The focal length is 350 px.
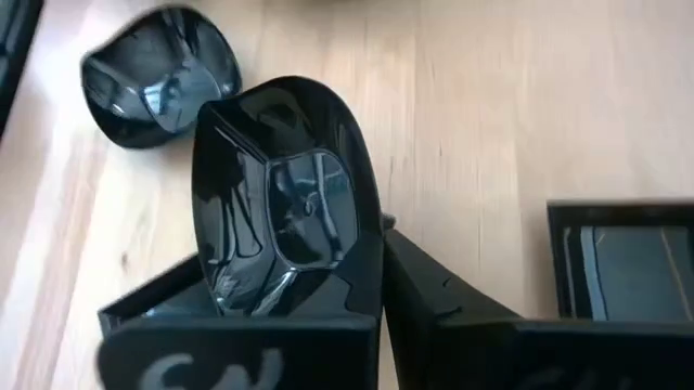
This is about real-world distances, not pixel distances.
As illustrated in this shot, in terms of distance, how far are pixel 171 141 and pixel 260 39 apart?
0.273 feet

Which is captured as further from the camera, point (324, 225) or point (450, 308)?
point (324, 225)

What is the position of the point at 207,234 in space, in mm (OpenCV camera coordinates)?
(-57, 17, 146)

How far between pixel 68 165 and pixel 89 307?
0.09m

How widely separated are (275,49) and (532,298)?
0.629ft

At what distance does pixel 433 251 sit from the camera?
16.3 centimetres

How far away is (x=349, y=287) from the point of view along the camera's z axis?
70 millimetres

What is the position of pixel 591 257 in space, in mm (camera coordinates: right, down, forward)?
(100, 26, 143)

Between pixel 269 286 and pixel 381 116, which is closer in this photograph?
pixel 269 286

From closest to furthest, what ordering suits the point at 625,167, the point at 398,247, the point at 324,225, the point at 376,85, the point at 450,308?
1. the point at 450,308
2. the point at 398,247
3. the point at 324,225
4. the point at 625,167
5. the point at 376,85

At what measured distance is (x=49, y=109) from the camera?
0.797ft

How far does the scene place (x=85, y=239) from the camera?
8.15 inches

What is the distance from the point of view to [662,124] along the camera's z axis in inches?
6.14

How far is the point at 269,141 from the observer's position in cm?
14.0

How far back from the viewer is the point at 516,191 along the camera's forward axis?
16.2cm

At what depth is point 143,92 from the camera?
214mm

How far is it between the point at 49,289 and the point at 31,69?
0.17 m
